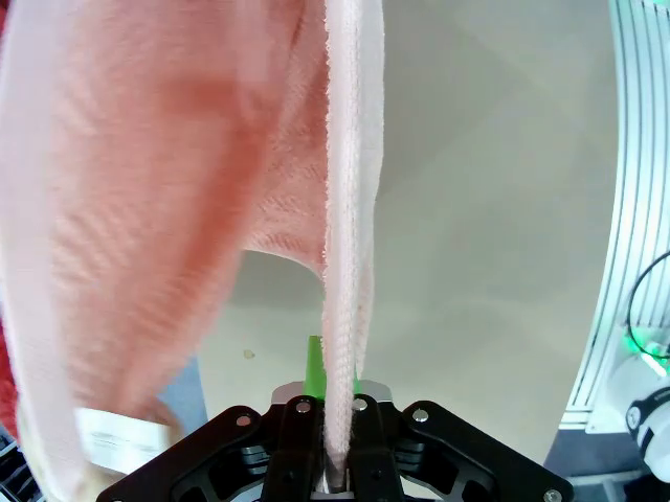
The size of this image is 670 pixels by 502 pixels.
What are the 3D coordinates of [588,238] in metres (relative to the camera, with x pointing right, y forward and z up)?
(0.322, 0.406, 0.023)

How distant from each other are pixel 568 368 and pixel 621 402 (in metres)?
0.218

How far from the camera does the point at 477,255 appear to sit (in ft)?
1.476

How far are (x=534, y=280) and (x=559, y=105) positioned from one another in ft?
0.732

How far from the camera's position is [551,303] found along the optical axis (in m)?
0.439

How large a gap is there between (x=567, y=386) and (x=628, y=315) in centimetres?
21.7

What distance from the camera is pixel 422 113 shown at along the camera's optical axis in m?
0.423

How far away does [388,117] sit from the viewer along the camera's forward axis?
1.426 ft

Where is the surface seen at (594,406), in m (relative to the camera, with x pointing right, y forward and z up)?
(0.513, 0.585, -0.295)

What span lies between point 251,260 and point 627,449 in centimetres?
221.8

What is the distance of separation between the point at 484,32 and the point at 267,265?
1.376ft

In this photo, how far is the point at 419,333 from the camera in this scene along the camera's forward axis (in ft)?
1.624

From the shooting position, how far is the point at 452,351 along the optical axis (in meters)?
0.490

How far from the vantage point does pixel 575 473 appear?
1.537 m

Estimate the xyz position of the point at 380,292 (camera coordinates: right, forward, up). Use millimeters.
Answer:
(61, 494, -46)

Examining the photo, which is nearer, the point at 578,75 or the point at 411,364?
the point at 578,75

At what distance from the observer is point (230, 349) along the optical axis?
1.910 ft

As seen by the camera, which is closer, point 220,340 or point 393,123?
point 393,123

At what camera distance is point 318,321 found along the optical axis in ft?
1.730

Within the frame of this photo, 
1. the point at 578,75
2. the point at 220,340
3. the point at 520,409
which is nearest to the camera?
the point at 578,75

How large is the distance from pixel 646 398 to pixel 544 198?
0.407 metres

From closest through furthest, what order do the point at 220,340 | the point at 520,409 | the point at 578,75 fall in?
the point at 578,75, the point at 520,409, the point at 220,340
